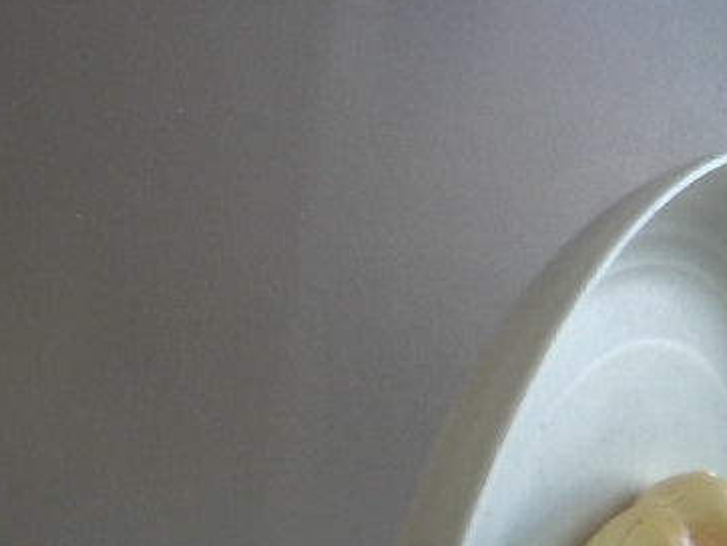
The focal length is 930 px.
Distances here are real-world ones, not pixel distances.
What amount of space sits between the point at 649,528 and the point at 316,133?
10.50 inches

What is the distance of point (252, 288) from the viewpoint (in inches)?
16.23

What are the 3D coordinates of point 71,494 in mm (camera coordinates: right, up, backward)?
(-119, -91, -376)

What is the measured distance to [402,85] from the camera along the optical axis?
0.444m

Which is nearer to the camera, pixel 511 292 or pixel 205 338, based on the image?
pixel 205 338

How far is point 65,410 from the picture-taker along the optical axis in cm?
37.0

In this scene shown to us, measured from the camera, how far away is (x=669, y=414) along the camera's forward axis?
21.5 cm

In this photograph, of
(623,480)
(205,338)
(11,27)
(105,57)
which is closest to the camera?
(623,480)

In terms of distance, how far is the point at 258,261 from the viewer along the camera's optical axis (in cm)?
41.2

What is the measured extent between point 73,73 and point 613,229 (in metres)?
0.251

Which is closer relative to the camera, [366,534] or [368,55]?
[368,55]

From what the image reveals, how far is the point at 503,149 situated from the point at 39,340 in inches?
9.94

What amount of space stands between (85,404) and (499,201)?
23.5 centimetres

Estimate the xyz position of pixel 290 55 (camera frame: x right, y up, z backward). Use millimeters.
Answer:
(-32, 96, -406)

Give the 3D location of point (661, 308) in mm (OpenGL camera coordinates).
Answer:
(65, -8, -209)

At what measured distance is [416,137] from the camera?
45.3 centimetres

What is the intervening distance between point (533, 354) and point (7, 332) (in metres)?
0.260

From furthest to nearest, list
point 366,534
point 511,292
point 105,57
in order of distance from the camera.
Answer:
point 511,292
point 366,534
point 105,57

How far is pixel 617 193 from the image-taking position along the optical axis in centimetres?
54.0

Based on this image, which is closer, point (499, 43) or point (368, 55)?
point (368, 55)

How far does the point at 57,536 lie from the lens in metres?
0.375

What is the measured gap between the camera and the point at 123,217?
1.223 feet
